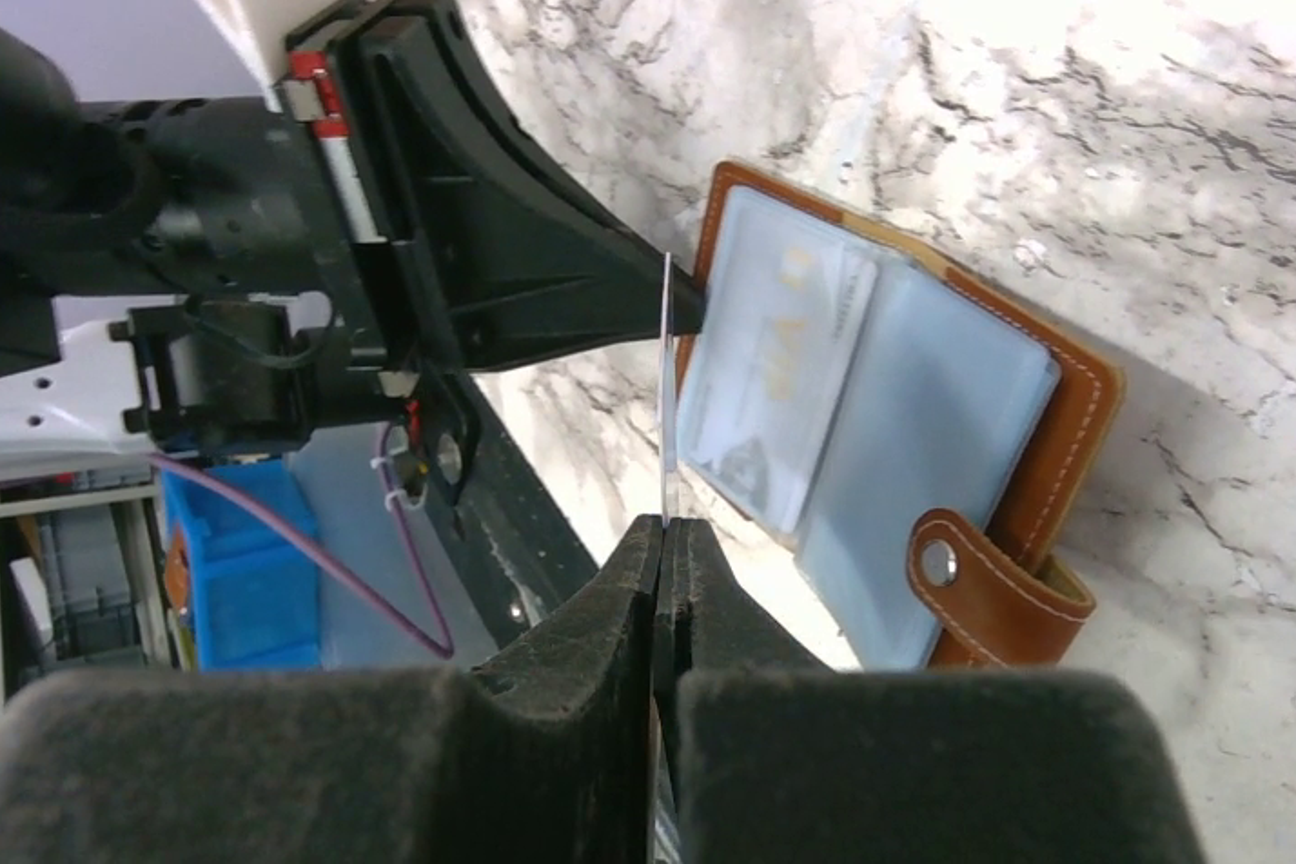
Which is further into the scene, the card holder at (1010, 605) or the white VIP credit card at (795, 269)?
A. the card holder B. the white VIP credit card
B
